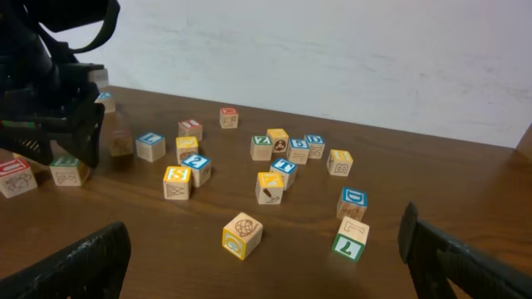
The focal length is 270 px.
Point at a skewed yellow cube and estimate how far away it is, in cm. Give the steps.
Pixel: (185, 142)
Opposite edges: (176, 150), (197, 149)
Span in the image = √((197 - 176)² + (150 - 149)²) = 21 px
Physical span ≈ 2.9 cm
Depth = focal length × physical span / span in the image = 270 × 2.9 / 21 = 37.3 cm
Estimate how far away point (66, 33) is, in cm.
56.8
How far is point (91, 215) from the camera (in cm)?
29.9
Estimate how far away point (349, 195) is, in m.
0.339
